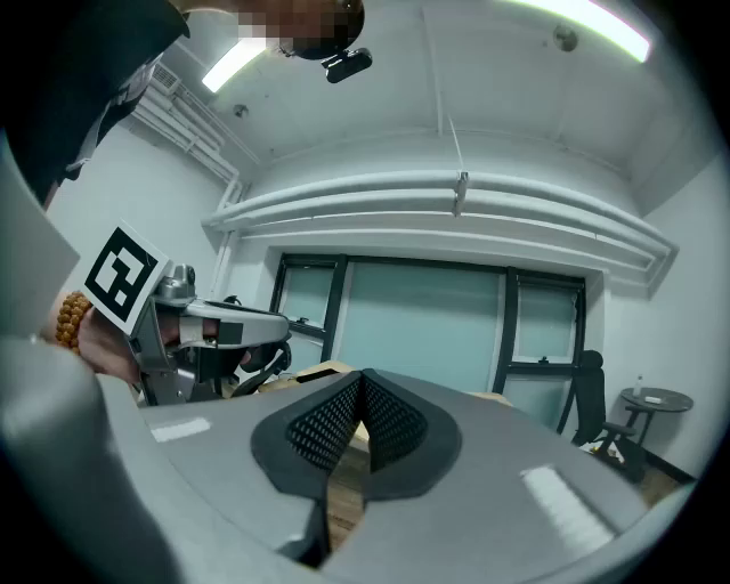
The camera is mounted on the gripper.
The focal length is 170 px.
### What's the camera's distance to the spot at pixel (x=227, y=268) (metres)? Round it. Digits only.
2.0

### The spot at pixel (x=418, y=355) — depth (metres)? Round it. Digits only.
1.5

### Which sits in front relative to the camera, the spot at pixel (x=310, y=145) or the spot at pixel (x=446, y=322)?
spot at pixel (x=446, y=322)

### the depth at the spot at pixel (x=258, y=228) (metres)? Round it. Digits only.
1.8

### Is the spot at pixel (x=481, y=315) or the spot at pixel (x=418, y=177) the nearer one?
spot at pixel (x=418, y=177)

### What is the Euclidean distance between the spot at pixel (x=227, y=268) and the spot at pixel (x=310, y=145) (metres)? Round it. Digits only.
2.1

